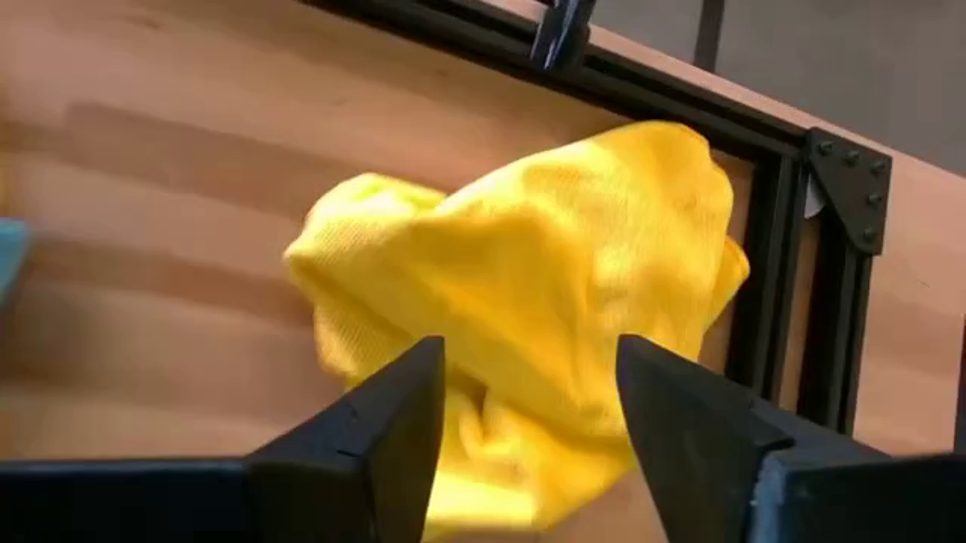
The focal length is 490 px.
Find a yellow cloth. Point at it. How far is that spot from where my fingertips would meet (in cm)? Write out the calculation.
Where the fingertips would meet: at (539, 356), depth ≈ 10.9 cm
Yellow cloth: at (575, 251), depth ≈ 21.9 cm
Ahead = object depth - fingertip depth = 21.9 - 10.9 = 11.0 cm
Right of the fingertips ≈ 2.7 cm
Down from the fingertips ≈ -2.8 cm
Distance = √(ahead² + right² + down²) = √(11.0² + 2.7² + (-2.8)²) = 11.7 cm
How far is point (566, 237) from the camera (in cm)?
21.7
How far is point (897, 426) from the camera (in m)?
0.30
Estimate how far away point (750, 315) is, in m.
0.27
